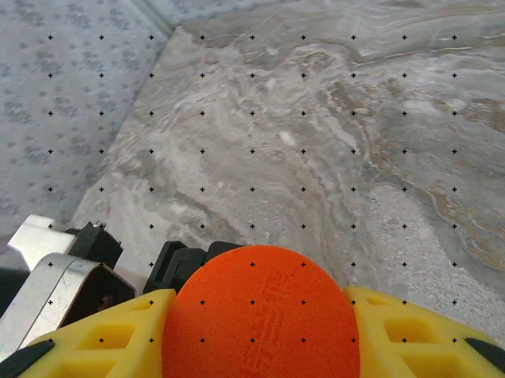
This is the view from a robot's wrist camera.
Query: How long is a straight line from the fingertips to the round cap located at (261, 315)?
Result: approx. 0.6 inches
